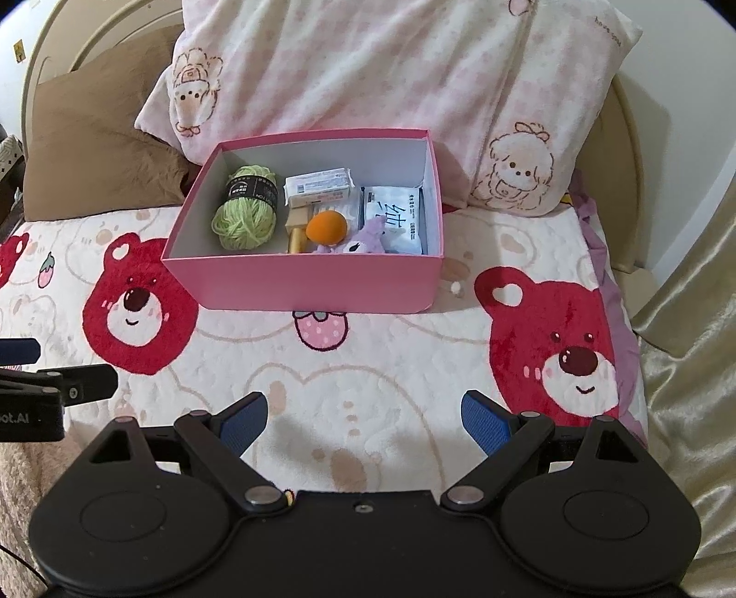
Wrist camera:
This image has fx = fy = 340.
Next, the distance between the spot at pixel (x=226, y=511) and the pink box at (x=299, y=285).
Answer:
30.0 cm
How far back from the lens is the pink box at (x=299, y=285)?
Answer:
33.9 cm
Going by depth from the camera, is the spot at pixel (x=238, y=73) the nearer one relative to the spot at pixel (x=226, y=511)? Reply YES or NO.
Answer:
NO
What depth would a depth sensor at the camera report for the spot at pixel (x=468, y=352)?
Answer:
35.5 cm
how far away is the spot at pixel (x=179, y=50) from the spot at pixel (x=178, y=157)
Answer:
17.7 cm
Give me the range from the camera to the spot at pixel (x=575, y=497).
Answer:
4.8 cm
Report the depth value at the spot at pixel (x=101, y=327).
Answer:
38.6 cm
